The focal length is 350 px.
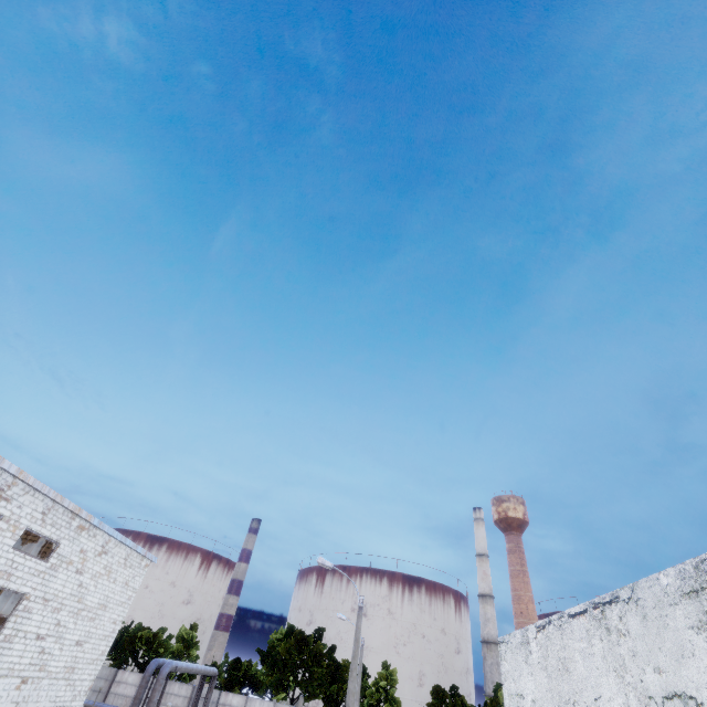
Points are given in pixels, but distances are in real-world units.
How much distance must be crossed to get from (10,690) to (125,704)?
25.5 metres

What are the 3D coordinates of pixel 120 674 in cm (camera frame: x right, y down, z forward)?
(-2473, 3413, 3759)

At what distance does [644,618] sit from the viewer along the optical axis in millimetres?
6414

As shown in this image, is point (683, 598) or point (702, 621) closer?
point (702, 621)

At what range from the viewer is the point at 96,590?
2389cm

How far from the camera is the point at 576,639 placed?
8.48 metres

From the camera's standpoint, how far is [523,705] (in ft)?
36.0

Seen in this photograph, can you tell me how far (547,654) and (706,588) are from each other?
660 centimetres

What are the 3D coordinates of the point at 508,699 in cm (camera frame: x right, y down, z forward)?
(532, 1186, 1211)

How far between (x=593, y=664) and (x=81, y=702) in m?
32.5

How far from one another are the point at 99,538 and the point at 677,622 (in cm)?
2980

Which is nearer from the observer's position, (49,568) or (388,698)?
(49,568)

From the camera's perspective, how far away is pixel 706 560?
5.31 metres

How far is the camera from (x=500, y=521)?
7800 centimetres

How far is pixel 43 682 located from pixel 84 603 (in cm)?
378

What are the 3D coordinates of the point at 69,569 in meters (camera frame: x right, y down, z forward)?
(-17.38, 13.19, 21.59)

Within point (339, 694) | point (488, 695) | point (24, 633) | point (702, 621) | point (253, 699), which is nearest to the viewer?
point (702, 621)

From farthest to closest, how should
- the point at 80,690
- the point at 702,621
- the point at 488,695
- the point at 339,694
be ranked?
the point at 488,695 > the point at 339,694 > the point at 80,690 > the point at 702,621

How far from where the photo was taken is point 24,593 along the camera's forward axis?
19.1 meters

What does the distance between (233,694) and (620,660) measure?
44.9 metres

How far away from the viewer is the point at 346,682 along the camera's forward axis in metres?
42.4

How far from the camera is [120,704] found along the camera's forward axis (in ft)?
118

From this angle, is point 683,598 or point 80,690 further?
point 80,690
